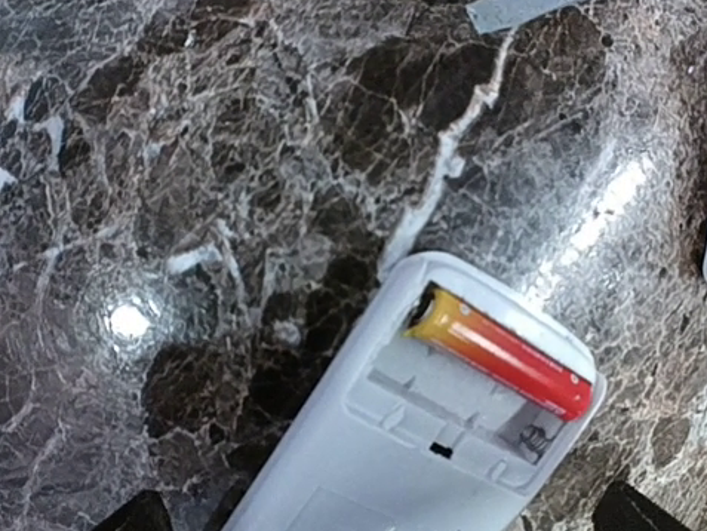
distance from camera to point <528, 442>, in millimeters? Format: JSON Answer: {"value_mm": 101}
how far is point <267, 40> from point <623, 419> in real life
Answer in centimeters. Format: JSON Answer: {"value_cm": 12.6}
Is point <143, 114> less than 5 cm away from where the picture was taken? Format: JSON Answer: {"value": false}
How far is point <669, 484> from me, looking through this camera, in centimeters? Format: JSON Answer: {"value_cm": 12.4}
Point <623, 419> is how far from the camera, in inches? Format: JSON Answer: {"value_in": 4.6}
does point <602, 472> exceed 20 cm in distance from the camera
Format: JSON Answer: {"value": false}
